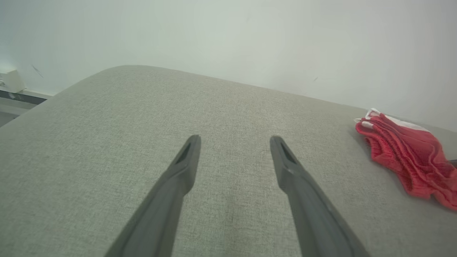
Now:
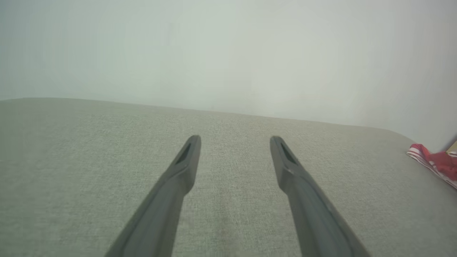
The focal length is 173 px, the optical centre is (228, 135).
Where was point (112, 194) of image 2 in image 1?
[222, 129]
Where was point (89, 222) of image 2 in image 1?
[212, 141]
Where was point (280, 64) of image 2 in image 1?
[348, 50]
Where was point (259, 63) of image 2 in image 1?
[326, 48]
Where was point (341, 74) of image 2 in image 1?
[414, 66]
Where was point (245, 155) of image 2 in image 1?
[312, 122]
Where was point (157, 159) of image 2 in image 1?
[246, 114]
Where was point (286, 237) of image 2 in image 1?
[347, 179]
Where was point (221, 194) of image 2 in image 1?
[296, 143]
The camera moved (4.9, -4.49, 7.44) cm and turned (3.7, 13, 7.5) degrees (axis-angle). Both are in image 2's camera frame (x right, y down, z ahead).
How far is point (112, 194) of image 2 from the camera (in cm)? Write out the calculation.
In image 1: (222, 129)
Lens distortion: small
With the camera's turn undone = (222, 129) rotated by (-3.7, -13, -7.5) degrees = (182, 144)
Shift in x = 182 - 112 = 70 px
Pixels from centre = 182 - 228 = -46 px
Depth = (focal length · move right - pixels from centre · move ahead) / shift = (173 · 4.9 - (-46) · 7.44) / 70 = (847.7 - (-342.24)) / 70 = 1189.94 / 70 = 17.0 cm
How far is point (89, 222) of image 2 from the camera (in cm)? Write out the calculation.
In image 1: (212, 141)
Lens distortion: too large to triangulate
Estimated depth ≈ 13.9 cm
